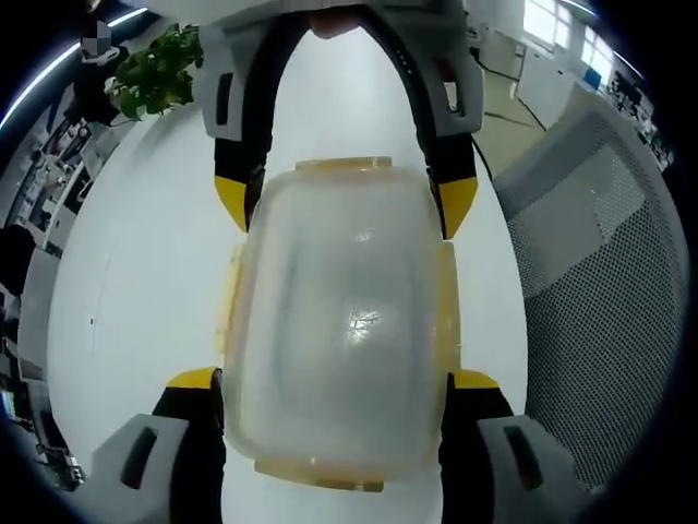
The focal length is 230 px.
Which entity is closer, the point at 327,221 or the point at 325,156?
the point at 327,221

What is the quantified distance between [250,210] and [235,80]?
7.8cm

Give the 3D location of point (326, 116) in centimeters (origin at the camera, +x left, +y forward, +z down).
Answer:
(2.4, 28.3, -21.2)

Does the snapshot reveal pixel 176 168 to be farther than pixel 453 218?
Yes

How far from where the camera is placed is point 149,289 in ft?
0.699

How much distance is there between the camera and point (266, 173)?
249 mm

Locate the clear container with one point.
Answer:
(336, 328)

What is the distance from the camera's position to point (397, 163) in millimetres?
229

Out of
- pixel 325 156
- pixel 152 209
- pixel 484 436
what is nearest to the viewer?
pixel 484 436

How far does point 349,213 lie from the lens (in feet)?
0.516

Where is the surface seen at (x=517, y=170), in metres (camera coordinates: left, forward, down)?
(-0.183, 0.176, -0.098)

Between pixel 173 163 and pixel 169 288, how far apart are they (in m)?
0.266

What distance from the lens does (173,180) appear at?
28.8 centimetres

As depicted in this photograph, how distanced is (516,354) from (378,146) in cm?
25.7

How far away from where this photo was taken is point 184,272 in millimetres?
213

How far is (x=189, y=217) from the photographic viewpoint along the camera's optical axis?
0.244 meters

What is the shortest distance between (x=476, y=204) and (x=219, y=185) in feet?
0.728

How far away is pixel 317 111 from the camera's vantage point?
11.46 inches

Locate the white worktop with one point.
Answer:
(142, 261)
